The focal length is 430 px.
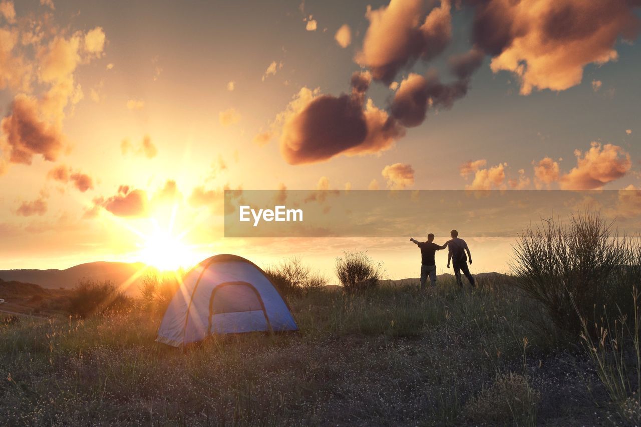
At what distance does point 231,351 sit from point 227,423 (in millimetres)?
3983

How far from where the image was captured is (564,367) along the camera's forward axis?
6.16 meters

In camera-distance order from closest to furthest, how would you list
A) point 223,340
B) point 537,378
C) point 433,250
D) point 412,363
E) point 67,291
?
point 537,378
point 412,363
point 223,340
point 433,250
point 67,291

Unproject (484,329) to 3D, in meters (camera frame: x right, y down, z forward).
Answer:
(3.50, 2.47, 9.09)

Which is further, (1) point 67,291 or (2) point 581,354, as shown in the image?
(1) point 67,291

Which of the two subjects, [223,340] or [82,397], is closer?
[82,397]

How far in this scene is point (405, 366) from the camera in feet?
23.8

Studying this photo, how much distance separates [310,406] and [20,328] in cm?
1145

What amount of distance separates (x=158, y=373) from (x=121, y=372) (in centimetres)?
62

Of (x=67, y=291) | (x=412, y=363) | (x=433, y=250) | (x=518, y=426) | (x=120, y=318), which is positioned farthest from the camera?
(x=67, y=291)

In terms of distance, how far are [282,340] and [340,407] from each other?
165 inches

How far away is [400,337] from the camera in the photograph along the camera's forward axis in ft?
31.9

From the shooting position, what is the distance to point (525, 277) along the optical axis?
739cm

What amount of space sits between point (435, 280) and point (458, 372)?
9.92 m

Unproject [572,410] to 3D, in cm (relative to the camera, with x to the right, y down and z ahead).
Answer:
(288, 224, 486)

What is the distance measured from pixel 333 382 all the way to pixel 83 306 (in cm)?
1823

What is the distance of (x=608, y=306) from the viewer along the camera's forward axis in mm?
6742

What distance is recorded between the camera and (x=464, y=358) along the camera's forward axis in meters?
7.20

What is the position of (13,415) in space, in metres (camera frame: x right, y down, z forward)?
(-3.80, 2.50, 5.27)

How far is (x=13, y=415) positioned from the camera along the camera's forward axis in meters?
5.32

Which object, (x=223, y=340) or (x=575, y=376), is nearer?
(x=575, y=376)

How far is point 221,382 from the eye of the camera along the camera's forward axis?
680cm

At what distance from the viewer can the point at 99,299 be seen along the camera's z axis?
20.9 m
